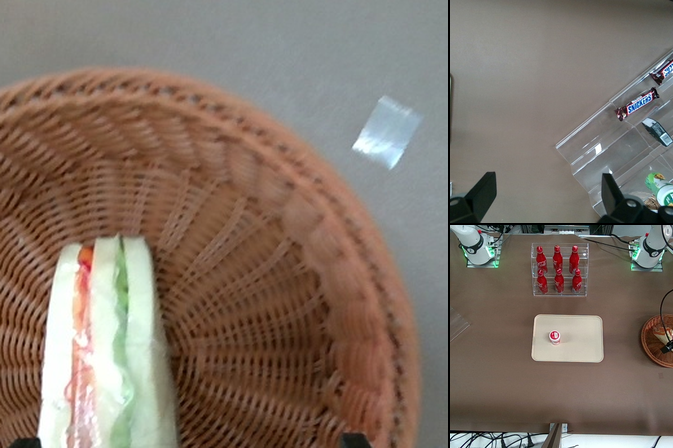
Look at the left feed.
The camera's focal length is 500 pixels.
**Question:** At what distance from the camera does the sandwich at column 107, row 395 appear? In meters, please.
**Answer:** 0.208 m

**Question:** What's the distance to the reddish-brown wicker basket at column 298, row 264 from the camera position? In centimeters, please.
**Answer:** 26.9 cm

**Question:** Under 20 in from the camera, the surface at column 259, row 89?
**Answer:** yes

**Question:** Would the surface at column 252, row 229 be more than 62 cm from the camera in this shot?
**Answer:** no

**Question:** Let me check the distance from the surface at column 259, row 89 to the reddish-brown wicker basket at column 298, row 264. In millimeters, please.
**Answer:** 98 mm

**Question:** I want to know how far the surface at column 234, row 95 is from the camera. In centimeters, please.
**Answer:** 28.3 cm

